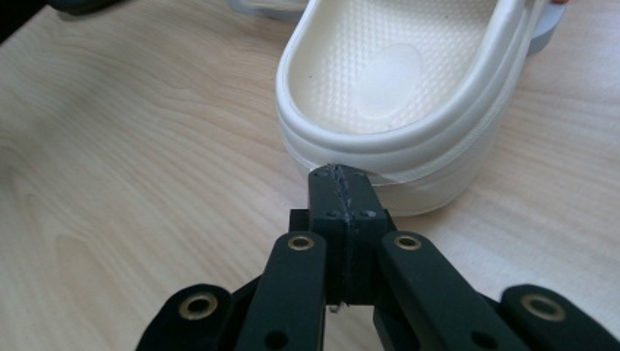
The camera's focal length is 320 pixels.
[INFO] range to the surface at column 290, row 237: 7.3 centimetres
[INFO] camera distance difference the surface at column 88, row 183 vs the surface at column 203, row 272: 5.7 centimetres
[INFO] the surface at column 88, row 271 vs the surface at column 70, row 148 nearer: The surface at column 88, row 271
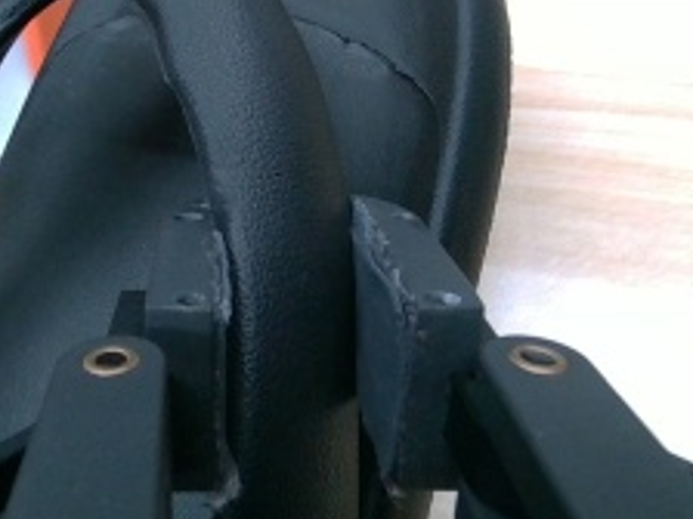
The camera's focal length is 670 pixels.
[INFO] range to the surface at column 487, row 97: 13.1 centimetres
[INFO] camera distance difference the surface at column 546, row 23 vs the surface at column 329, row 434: 13.9 centimetres
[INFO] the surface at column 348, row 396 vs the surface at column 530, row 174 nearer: The surface at column 348, row 396
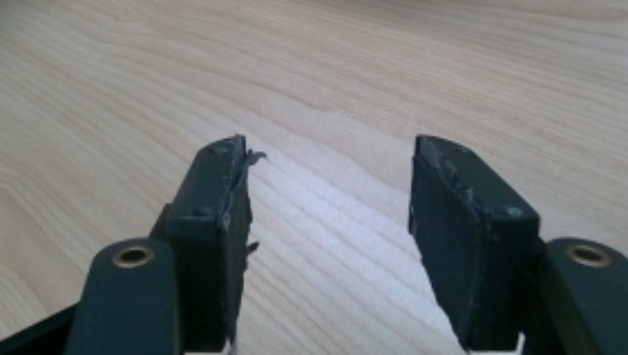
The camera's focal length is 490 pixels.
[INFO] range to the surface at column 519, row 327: 7.8 centimetres
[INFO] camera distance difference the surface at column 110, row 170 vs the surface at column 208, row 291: 15.7 centimetres
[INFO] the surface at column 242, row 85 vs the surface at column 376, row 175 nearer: The surface at column 376, row 175
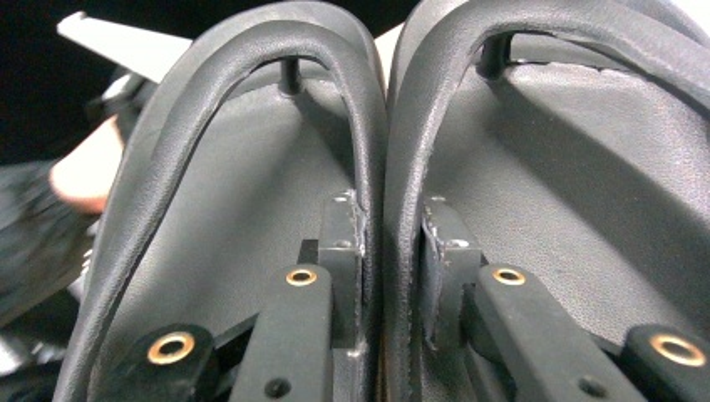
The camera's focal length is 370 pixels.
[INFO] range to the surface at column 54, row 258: 32.2 centimetres
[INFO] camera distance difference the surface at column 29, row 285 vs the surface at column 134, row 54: 4.5 centimetres
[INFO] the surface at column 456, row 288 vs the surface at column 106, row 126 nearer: The surface at column 456, row 288
